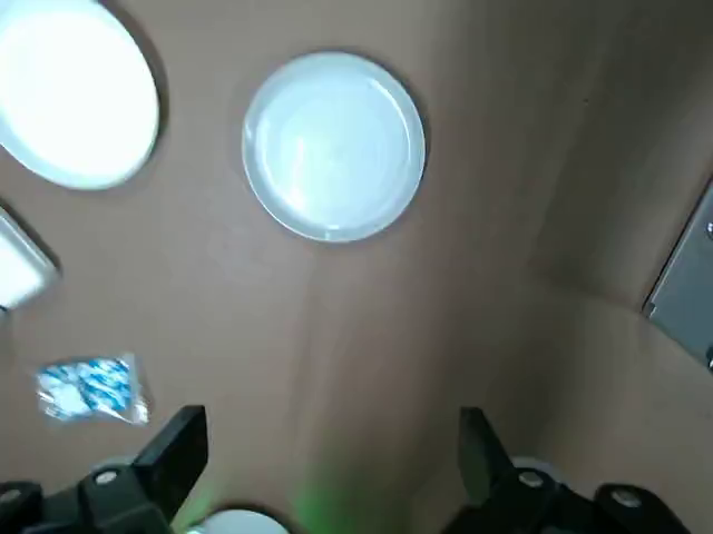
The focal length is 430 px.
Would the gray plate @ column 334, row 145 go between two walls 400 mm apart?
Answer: yes
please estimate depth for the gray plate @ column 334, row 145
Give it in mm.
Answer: 450 mm
